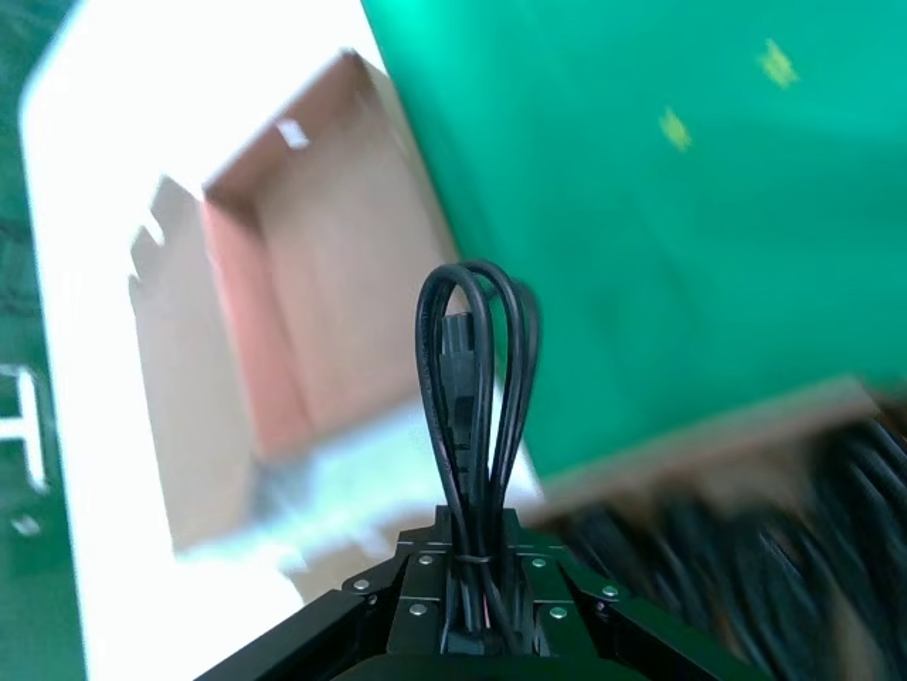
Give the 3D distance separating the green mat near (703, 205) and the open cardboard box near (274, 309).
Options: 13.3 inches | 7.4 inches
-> 13.3 inches
